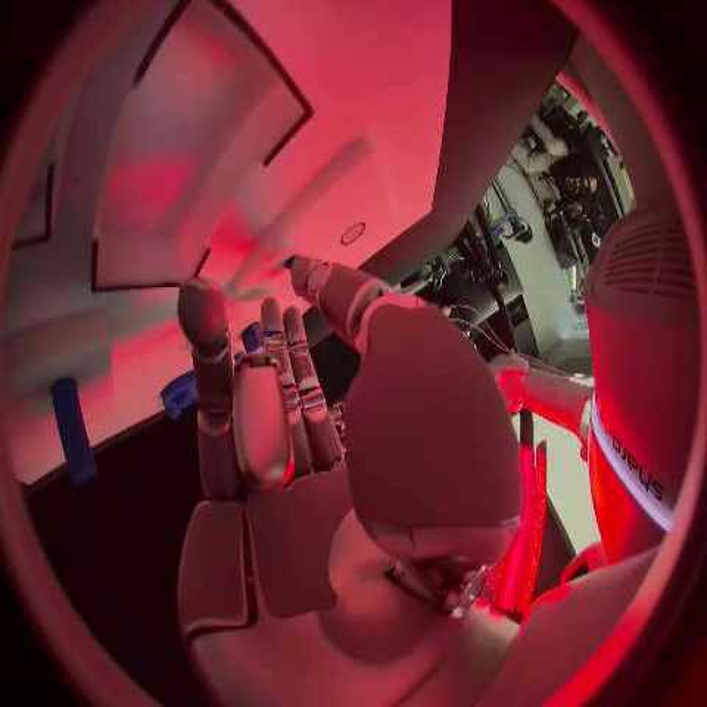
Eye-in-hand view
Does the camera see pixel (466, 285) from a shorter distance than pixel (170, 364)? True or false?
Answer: false
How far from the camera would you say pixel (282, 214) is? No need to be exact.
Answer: 90 millimeters
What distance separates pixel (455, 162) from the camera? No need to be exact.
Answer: 134 millimeters
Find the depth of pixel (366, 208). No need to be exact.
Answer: 130 millimeters
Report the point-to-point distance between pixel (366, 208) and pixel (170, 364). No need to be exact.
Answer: 194 millimeters
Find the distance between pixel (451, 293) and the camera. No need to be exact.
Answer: 1274 millimeters
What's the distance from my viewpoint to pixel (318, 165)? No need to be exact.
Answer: 76 millimeters
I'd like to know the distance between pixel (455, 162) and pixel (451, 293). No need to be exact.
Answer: 1314 millimeters
